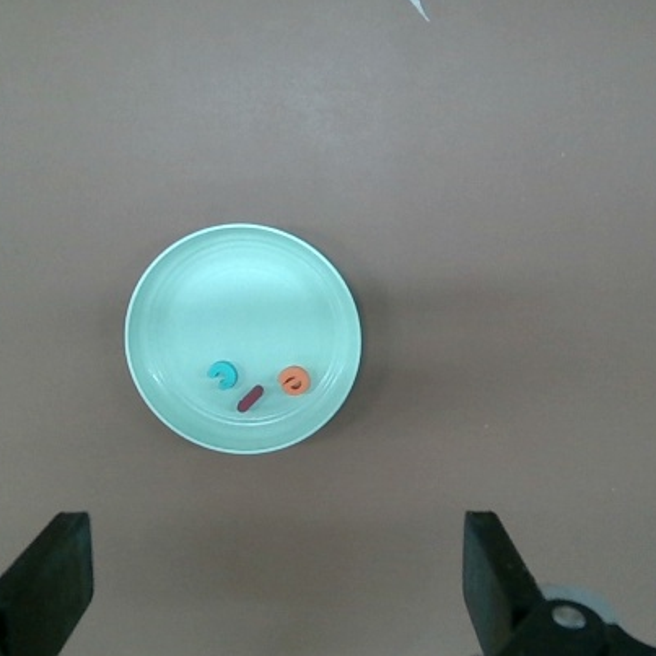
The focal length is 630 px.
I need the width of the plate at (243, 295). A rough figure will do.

I'd estimate 20 centimetres.

